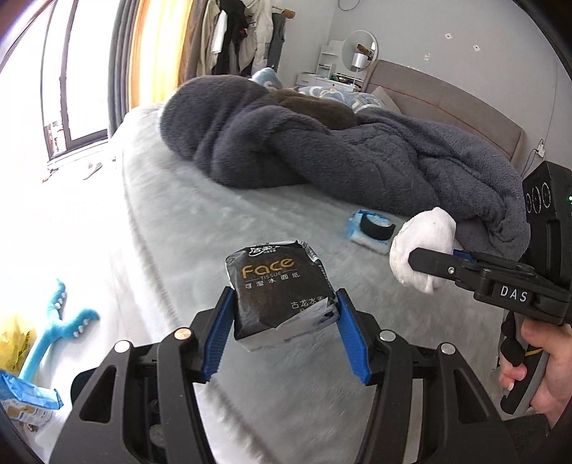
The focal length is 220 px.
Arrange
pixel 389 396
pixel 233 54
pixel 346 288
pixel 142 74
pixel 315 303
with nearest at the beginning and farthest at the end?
1. pixel 389 396
2. pixel 315 303
3. pixel 346 288
4. pixel 142 74
5. pixel 233 54

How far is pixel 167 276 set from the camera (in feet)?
0.627

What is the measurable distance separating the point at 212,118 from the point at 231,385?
0.343 meters

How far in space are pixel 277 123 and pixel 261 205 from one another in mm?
115

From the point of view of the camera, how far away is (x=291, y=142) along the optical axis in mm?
283

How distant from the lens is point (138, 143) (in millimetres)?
421

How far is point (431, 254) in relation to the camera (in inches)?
5.34

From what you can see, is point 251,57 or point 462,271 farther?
point 251,57

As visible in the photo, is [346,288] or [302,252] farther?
[346,288]

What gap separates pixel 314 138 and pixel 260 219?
0.141 meters

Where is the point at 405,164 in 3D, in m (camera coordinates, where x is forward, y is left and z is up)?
(0.356, -0.230, 0.137)

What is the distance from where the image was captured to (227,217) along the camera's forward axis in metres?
0.258

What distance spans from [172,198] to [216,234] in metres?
0.105

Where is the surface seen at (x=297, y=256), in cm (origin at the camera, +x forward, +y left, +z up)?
(13.3, -0.8, -1.2)

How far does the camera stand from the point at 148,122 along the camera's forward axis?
0.521 meters

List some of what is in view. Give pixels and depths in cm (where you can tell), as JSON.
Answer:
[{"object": "yellow bag", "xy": [14, 338]}, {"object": "headboard", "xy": [446, 103], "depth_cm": 115.6}, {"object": "blue plush toy", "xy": [57, 328]}, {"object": "dark grey fleece blanket", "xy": [321, 150], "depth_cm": 29.3}, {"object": "blue packet", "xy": [28, 396]}]

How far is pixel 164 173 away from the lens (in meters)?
0.319

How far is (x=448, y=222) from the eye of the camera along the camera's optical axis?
14.6cm
